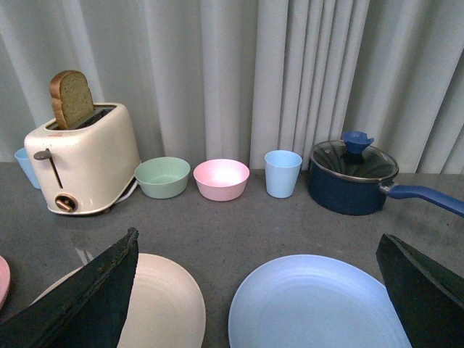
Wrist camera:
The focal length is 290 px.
<question>How far are the tips of the gripper jaws from the light blue plate at (307, 301)? Use cm. Tell me briefly.</question>
<answer>33.7 cm away.</answer>
<question>Sideways, where's the cream plate at (167, 315) compared to the fingertips? Use cm. Tell me briefly.</question>
<answer>Best guess: 9.1 cm left.</answer>
<question>In the approach direction, what's the distance between the fingertips and the cream plate at (167, 315)? Use cm. Tell me briefly.</question>
<answer>Approximately 15.1 cm.</answer>
